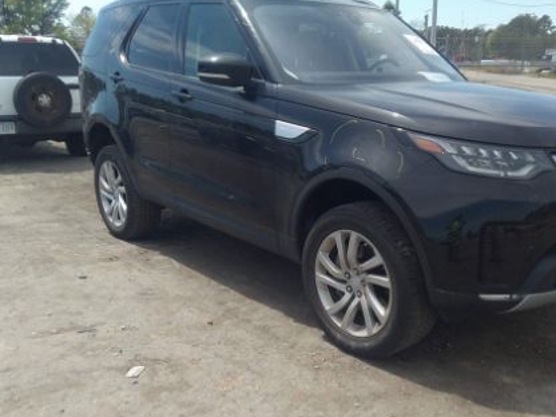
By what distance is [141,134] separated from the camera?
5.07m

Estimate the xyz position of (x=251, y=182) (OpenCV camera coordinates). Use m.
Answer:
(-0.16, -0.16, 3.96)

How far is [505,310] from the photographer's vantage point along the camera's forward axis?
9.64 feet

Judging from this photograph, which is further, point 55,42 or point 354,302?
point 55,42

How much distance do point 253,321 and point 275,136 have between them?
1161 millimetres

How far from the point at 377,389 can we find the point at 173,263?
8.19ft

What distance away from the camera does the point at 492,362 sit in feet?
11.0

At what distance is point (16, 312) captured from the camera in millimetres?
4268

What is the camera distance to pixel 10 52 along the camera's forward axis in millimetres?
9705

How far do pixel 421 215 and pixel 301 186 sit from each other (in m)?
0.82

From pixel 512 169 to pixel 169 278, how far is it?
2.81 m

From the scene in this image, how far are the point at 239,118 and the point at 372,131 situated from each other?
1.06 metres

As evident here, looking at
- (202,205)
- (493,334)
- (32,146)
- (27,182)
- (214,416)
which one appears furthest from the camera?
(32,146)

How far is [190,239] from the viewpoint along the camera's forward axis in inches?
231

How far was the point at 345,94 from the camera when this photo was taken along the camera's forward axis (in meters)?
3.55

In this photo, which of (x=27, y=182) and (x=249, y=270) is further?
(x=27, y=182)

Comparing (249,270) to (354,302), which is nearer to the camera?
(354,302)

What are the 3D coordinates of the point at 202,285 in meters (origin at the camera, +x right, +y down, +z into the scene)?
(-0.54, 0.56, 4.68)

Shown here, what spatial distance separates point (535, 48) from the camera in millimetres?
63443

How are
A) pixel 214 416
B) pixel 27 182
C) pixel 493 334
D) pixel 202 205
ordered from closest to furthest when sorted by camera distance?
pixel 214 416
pixel 493 334
pixel 202 205
pixel 27 182

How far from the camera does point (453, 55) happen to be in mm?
50494

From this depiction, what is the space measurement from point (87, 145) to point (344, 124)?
3422 millimetres

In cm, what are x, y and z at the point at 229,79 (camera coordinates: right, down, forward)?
(-28, -75, 383)
